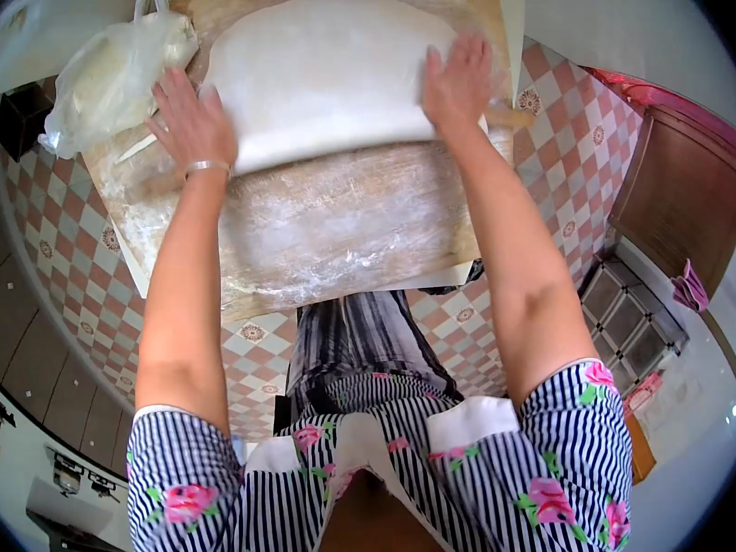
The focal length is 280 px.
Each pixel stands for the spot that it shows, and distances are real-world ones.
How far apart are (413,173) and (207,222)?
0.32 metres

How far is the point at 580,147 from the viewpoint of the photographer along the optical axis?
3.488 feet

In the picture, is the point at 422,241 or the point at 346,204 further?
the point at 422,241

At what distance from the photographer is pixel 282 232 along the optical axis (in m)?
0.45

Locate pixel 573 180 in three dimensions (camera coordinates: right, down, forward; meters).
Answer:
(1.149, -0.501, 1.193)

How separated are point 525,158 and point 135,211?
138.8cm

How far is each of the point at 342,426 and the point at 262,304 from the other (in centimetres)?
34.4

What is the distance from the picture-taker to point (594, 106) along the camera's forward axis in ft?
3.01

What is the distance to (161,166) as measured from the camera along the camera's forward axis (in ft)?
1.06

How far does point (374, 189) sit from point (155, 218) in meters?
0.38

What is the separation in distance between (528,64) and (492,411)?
4.140ft

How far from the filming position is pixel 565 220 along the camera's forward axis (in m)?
1.37

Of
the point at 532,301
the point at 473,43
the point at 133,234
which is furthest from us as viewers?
the point at 133,234

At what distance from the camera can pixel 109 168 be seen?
29.1 centimetres

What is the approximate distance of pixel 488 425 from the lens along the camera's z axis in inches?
7.86

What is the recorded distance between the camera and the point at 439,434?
211 mm

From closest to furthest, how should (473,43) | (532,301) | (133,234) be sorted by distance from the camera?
(532,301), (473,43), (133,234)

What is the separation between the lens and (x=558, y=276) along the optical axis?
9.17 inches

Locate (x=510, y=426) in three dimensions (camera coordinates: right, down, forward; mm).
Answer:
(120, 126, 190)

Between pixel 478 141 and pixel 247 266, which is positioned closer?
pixel 478 141

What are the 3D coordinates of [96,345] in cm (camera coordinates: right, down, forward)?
(-170.0, 48.1, 111.6)

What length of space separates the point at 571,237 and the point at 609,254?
696mm
